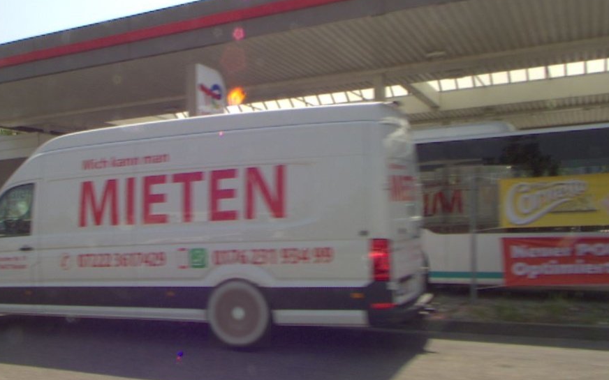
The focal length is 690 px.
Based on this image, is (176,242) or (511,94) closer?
(176,242)

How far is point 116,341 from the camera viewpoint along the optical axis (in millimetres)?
8929

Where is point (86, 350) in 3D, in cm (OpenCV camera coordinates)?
(-276, 196, 834)

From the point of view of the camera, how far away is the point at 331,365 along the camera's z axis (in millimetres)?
7560

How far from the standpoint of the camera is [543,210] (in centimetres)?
1072

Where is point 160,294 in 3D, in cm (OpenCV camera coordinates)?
(-179, 125, 830)

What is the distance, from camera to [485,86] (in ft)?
78.2

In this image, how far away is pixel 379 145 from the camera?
7598mm

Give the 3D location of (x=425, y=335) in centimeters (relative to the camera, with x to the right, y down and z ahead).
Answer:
(155, 184, 922)

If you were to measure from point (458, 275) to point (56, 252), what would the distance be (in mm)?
7267

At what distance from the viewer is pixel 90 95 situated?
1815cm

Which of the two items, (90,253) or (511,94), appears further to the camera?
(511,94)

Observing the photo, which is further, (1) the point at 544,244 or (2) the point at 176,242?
(1) the point at 544,244

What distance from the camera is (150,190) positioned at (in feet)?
27.9

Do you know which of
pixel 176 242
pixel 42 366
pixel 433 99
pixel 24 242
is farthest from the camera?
pixel 433 99

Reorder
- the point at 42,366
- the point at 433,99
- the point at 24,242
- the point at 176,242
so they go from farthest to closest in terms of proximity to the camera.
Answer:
the point at 433,99
the point at 24,242
the point at 176,242
the point at 42,366

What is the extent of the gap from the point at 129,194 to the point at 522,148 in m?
7.09

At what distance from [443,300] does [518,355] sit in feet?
16.4

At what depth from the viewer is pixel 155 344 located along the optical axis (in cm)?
871

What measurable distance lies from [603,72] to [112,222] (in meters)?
18.5

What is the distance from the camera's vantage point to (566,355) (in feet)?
26.1

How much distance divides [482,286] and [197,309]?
20.7ft

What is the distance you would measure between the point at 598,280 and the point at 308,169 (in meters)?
5.08
